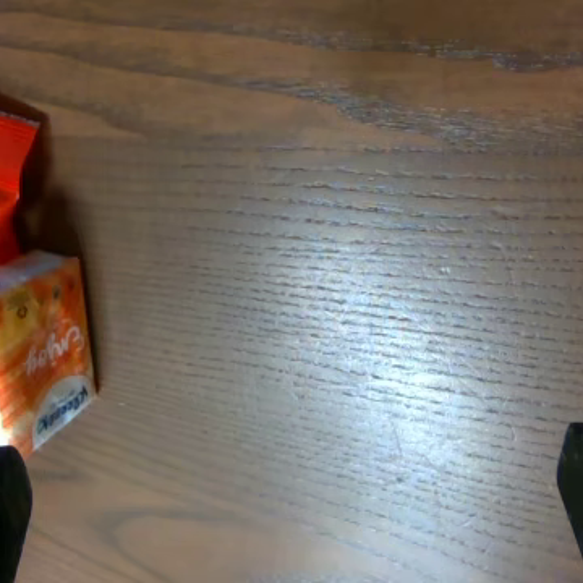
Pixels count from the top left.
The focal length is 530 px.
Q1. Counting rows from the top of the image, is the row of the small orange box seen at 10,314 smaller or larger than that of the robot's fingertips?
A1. smaller

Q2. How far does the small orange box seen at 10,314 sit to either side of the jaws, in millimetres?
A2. left 98

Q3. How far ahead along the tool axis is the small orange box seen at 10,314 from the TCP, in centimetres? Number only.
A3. 9.5

